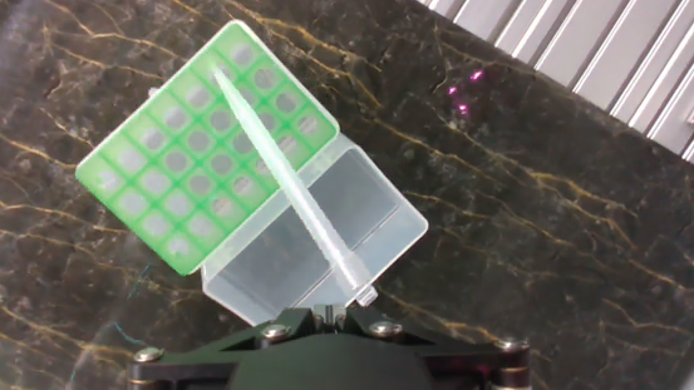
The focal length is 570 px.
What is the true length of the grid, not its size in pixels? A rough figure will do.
~0.12 m.

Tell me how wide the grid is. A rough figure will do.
~0.09 m.

